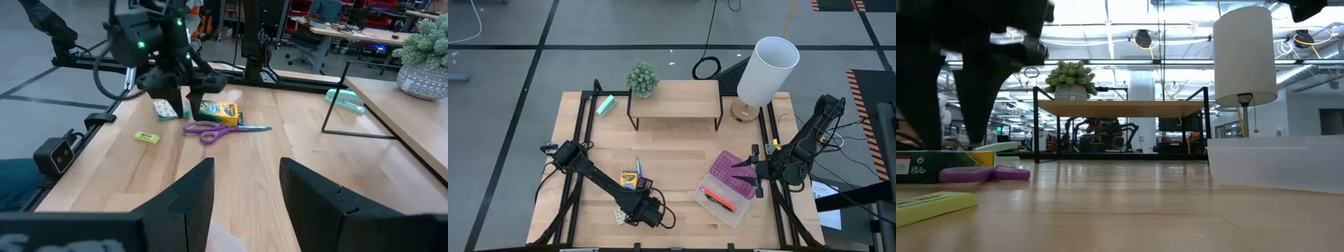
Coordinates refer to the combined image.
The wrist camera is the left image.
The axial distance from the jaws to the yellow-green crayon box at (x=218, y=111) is 42 cm.
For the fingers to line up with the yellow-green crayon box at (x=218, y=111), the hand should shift 3 cm to the left.
